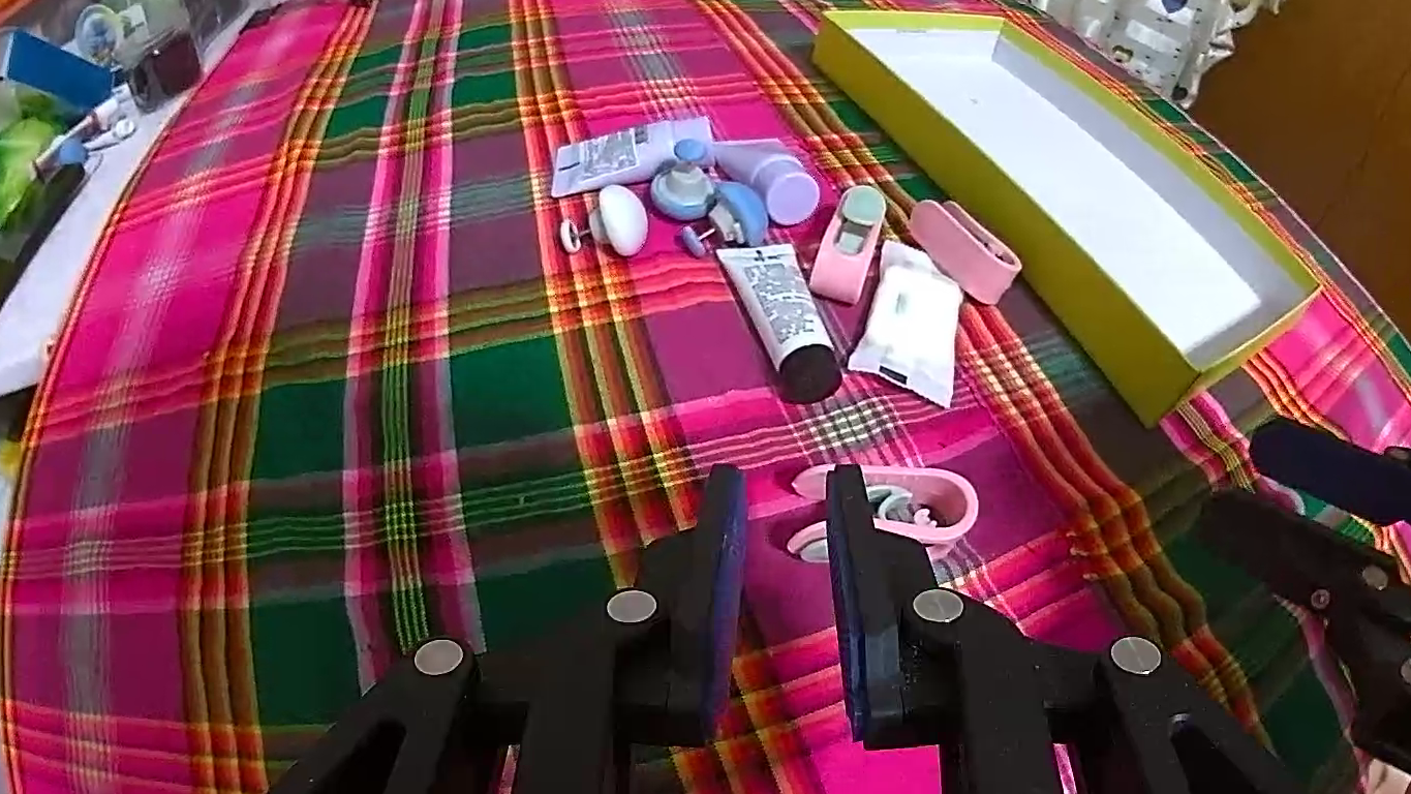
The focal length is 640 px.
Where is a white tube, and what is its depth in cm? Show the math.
Location: (771, 285)
Edges: (756, 330), (813, 304)
Apparent size = √((813 − 756)² + (330 − 304)²) = 63 px
True size ≈ 2.0 cm
Distance from the camera = focal length × true size / apparent size = 640 × 2.0 / 63 = 20.3 cm
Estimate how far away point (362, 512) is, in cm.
14.7
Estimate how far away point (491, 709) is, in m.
0.060
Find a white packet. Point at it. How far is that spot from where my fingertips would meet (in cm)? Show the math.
Where the fingertips would meet: at (792, 484), depth ≈ 13.1 cm
White packet: at (909, 341), depth ≈ 21.4 cm
Ahead = object depth − fingertip depth = 21.4 − 13.1 = 8.3 cm
Right of the fingertips ≈ 3.9 cm
Down from the fingertips ≈ -2.7 cm
Distance = √(ahead² + right² + down²) = √(8.3² + 3.9² + (-2.7)²) = 9.6 cm
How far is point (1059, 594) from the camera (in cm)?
16.2
